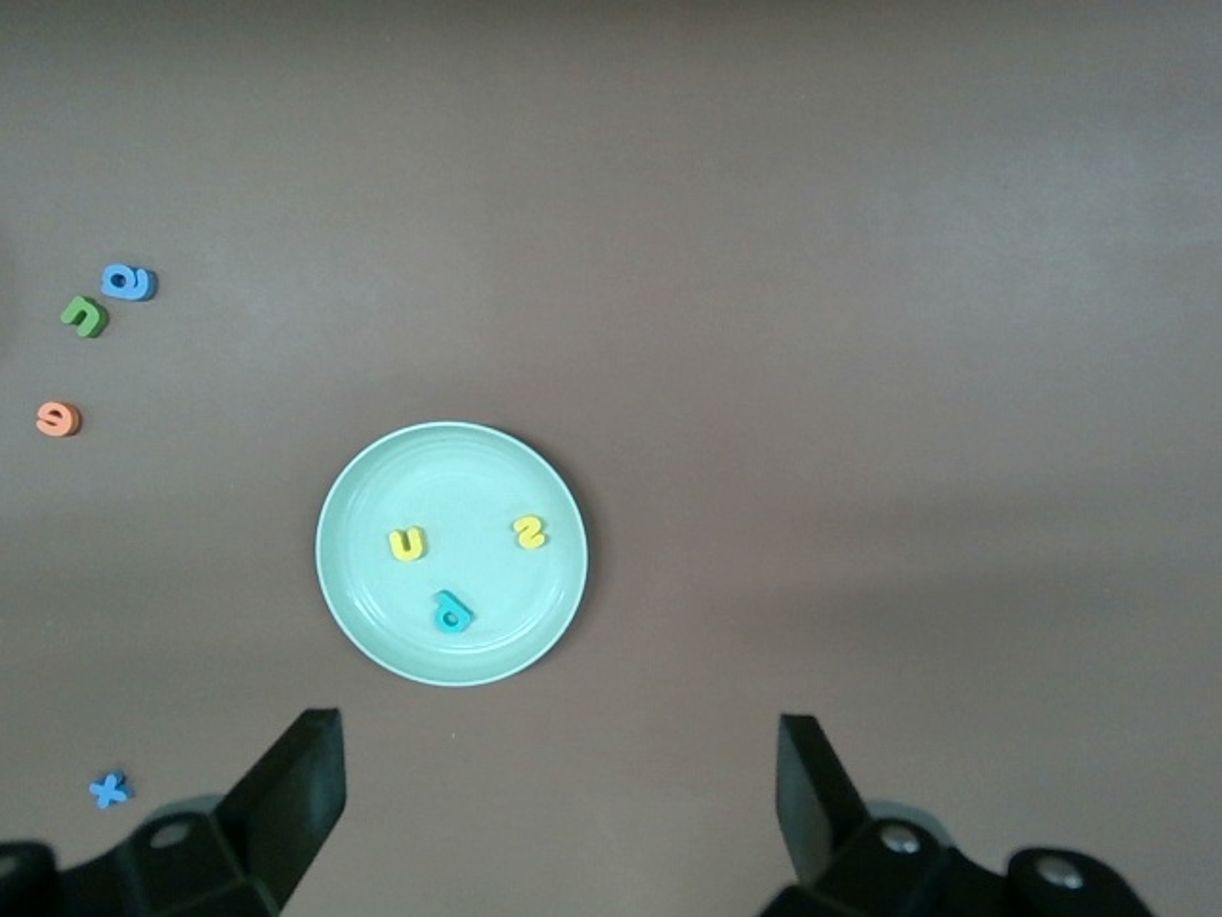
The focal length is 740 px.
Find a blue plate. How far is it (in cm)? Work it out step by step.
Position in the image: (451, 554)
Edge pixels: (316, 554), (587, 554)
Apparent size = 587 - 316 = 271 px
True size ≈ 20.0 cm
Depth = focal length × true size / apparent size = 740 × 20.0 / 271 = 54.6 cm
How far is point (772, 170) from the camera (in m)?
0.527
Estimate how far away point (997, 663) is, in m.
0.570
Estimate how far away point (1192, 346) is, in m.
0.539
